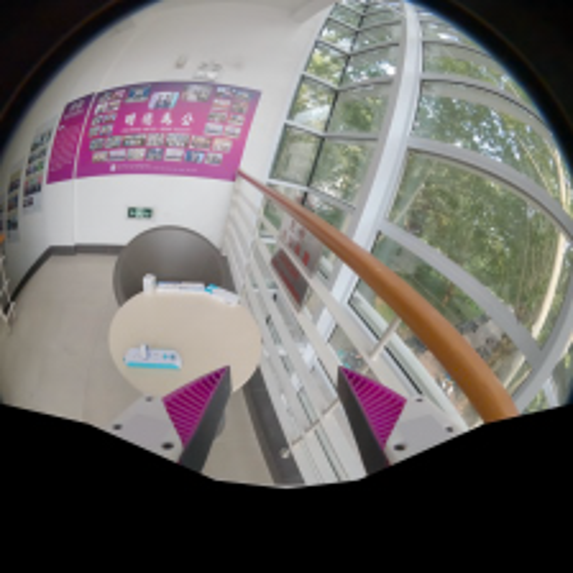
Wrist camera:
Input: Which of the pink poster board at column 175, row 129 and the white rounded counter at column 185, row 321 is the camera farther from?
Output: pink poster board
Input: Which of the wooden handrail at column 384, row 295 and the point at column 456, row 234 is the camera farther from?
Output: point at column 456, row 234
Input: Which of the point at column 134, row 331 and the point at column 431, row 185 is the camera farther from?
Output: point at column 431, row 185
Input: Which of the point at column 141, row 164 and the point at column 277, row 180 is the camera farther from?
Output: point at column 277, row 180
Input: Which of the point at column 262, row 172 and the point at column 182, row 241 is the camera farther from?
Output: point at column 262, row 172
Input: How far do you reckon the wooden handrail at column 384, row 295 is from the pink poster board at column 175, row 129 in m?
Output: 2.58
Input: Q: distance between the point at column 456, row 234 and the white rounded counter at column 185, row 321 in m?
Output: 1.54
